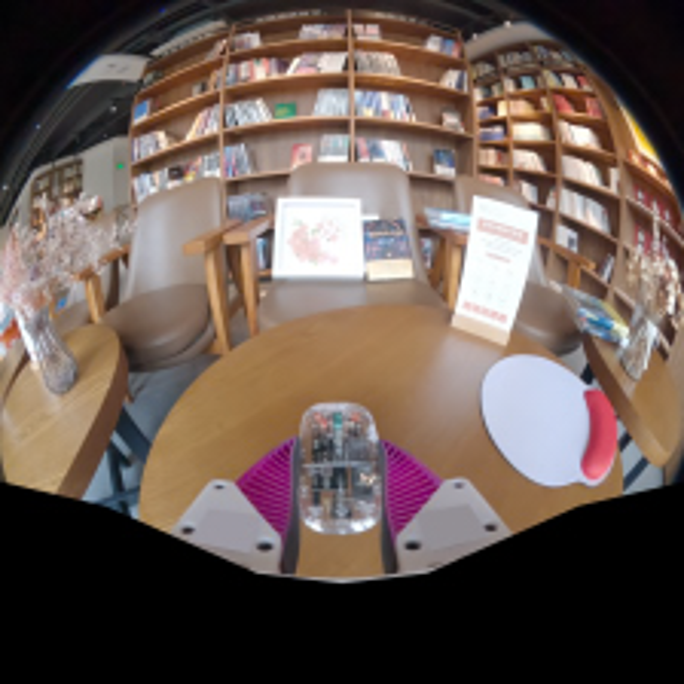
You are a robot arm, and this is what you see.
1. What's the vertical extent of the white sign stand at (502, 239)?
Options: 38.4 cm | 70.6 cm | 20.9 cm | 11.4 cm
20.9 cm
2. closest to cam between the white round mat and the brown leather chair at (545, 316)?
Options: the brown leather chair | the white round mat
the white round mat
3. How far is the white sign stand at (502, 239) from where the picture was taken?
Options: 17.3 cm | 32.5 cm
32.5 cm
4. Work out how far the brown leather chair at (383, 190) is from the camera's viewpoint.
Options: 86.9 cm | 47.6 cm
86.9 cm
